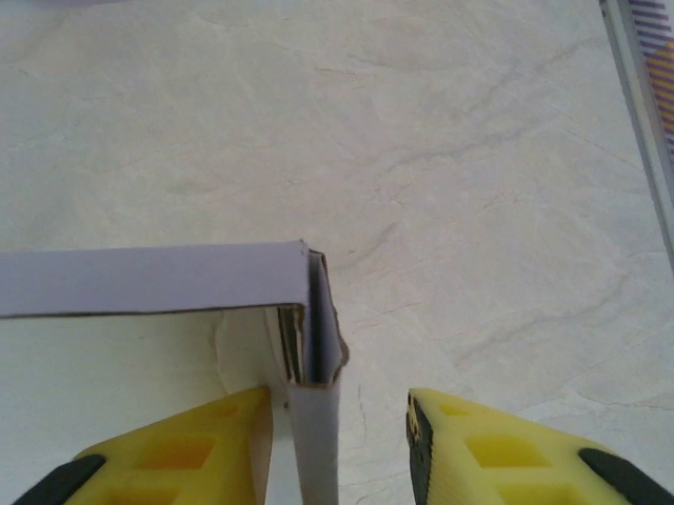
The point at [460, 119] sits 37cm from the camera.
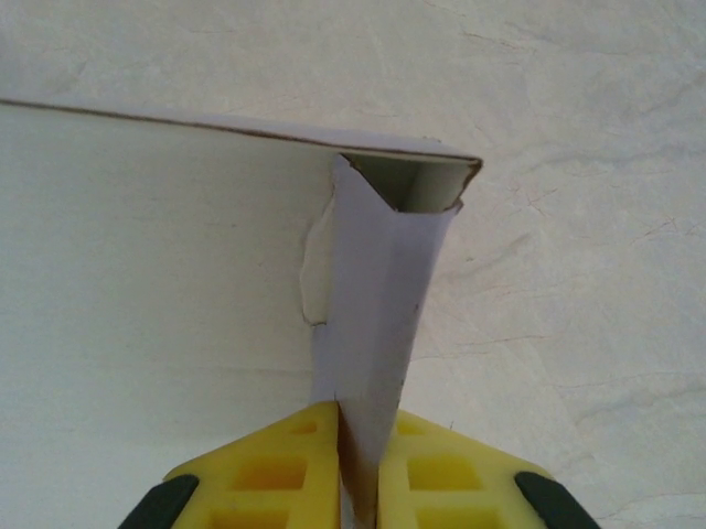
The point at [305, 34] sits 32cm from the camera.
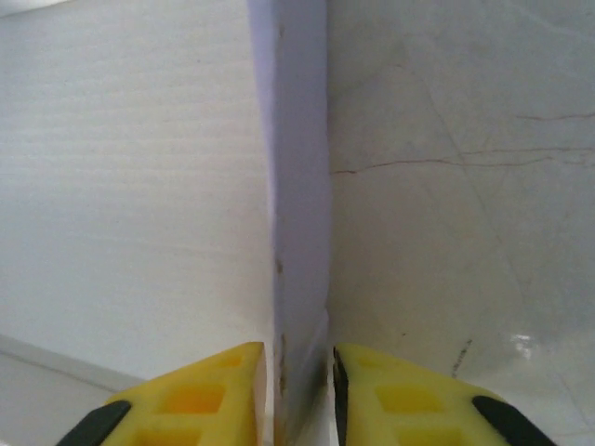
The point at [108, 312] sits 14cm from the camera.
